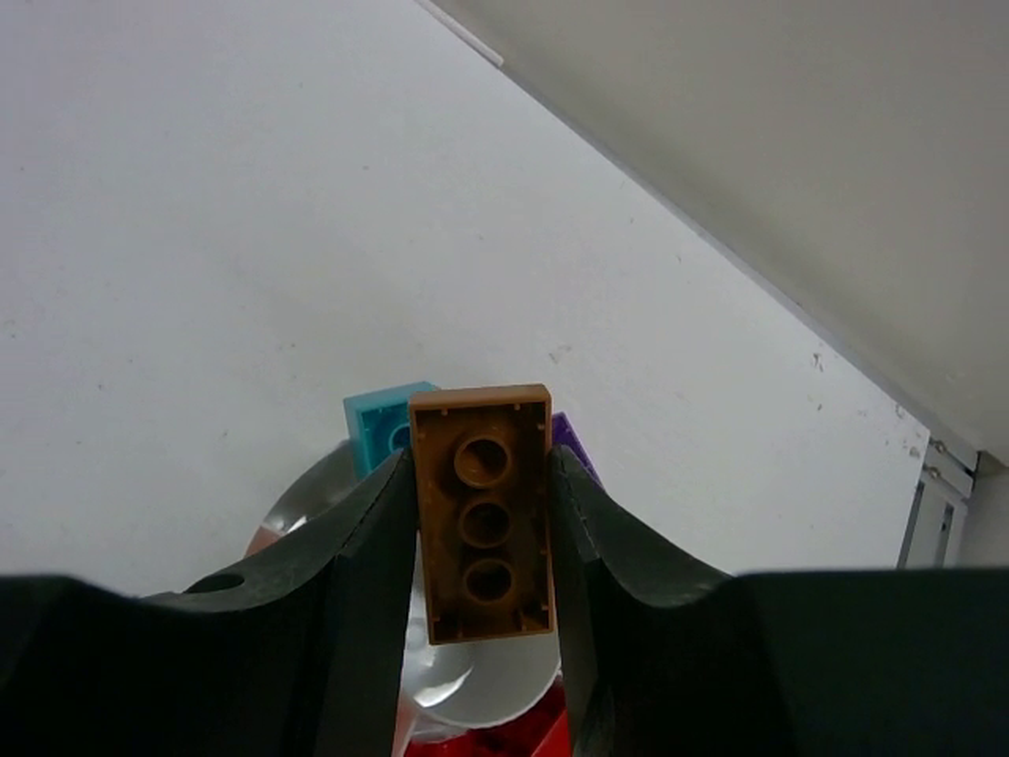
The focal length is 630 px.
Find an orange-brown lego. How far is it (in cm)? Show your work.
Pixel: (481, 440)
Endpoints: (478, 388), (492, 636)
Size in pixels = sqrt((492 - 478)^2 + (636 - 388)^2) = 248 px
Real size ≈ 5.9 cm
Distance = focal length * real size / size in pixels = 630 * 5.9 / 248 = 15.0 cm
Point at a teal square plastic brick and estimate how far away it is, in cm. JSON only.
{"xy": [376, 413], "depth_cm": 20.9}
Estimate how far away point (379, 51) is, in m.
0.450
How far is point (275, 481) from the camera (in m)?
0.301
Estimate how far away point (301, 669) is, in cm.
6.4
